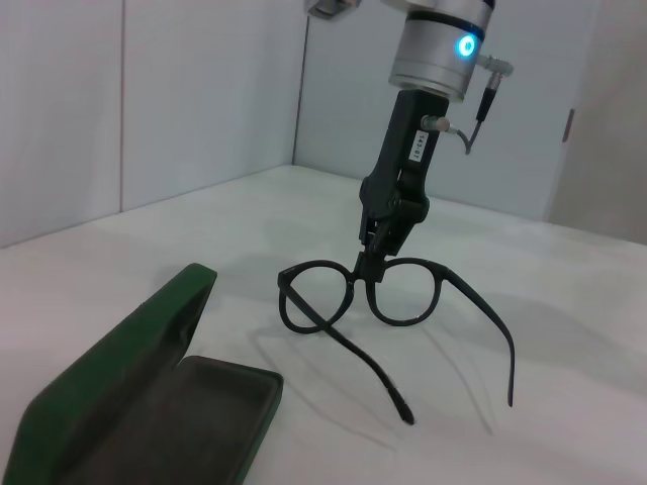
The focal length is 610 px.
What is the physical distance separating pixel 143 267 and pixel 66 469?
11.57 inches

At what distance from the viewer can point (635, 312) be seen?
580 mm

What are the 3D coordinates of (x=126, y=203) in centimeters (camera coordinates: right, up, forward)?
(-20.1, 4.4, 65.6)

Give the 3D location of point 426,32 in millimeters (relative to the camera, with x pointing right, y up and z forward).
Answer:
(68, 133, 388)

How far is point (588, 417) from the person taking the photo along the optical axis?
15.87 inches

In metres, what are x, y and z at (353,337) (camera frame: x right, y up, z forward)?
(0.028, -0.070, 0.464)

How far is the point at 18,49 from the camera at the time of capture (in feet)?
1.613

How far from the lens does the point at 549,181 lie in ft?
2.742

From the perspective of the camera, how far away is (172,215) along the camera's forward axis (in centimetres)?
67.2

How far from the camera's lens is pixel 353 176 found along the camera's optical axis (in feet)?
3.140

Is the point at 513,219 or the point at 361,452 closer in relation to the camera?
the point at 361,452

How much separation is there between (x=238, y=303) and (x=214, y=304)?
1.9 cm

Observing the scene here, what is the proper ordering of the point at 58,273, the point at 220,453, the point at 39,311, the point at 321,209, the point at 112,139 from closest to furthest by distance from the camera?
the point at 220,453 → the point at 39,311 → the point at 58,273 → the point at 112,139 → the point at 321,209

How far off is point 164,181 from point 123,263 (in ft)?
0.619

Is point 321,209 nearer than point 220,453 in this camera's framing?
No

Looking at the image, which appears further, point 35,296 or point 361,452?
point 35,296

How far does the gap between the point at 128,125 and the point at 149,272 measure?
18.2cm

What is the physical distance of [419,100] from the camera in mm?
400

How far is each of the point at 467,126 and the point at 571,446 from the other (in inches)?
22.48

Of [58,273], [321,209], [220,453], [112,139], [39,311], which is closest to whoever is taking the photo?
[220,453]

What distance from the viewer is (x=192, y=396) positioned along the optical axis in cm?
34.7

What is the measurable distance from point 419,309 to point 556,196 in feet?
1.367

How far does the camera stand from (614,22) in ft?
2.541
